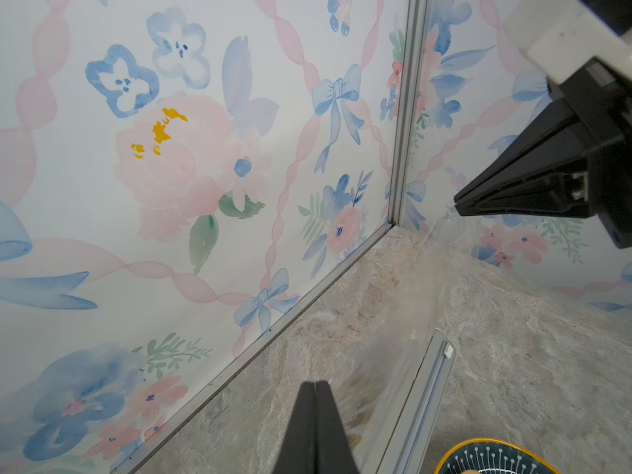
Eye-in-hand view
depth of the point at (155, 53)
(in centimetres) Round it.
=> 29 centimetres.
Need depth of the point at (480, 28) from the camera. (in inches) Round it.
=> 21 inches.
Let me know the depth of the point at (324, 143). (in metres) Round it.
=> 0.54 metres.
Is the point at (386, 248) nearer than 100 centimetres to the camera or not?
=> Yes.
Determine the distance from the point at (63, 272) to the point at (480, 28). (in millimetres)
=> 787 millimetres.
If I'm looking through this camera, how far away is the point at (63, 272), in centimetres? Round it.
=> 29 centimetres.
